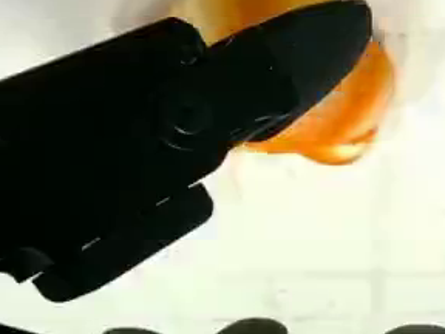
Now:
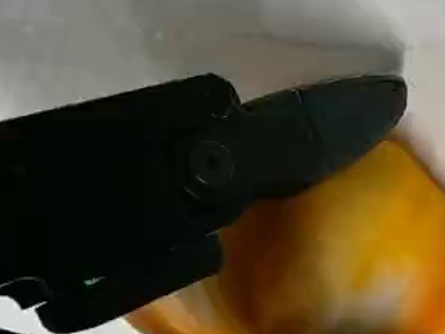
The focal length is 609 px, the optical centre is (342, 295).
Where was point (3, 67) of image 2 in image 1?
out of view
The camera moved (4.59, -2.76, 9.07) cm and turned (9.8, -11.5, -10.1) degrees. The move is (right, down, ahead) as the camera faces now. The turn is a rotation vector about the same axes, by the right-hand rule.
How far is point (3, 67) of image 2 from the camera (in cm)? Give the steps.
Same point in image 1: out of view, so can't triangulate
Estimated depth ≈ 14.8 cm
